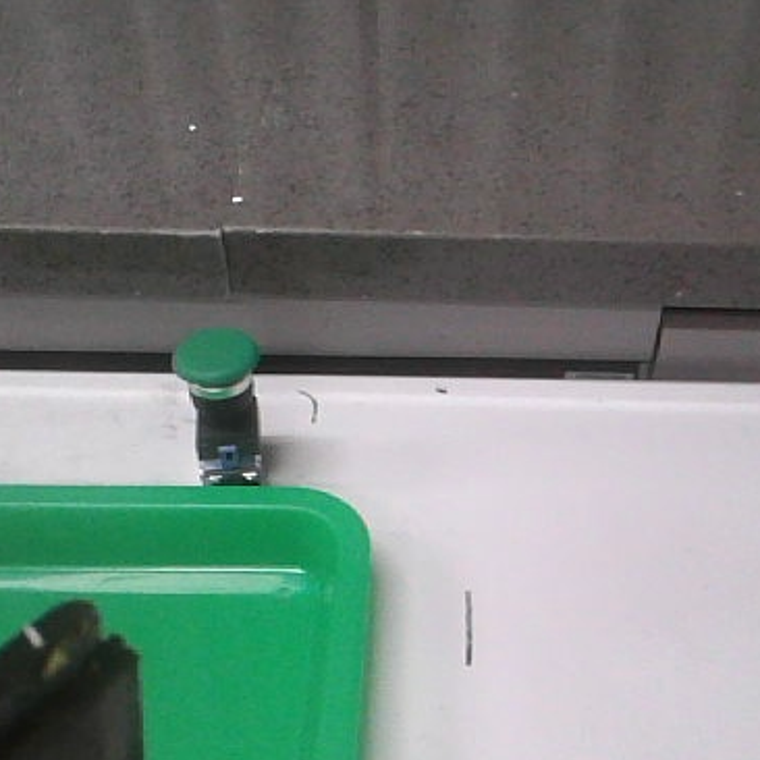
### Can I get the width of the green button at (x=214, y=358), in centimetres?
3.7 centimetres

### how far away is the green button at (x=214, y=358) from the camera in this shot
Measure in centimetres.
45.5 centimetres

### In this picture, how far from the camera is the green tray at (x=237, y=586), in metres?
0.450 metres

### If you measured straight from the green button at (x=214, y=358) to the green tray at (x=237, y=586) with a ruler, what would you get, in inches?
4.0 inches

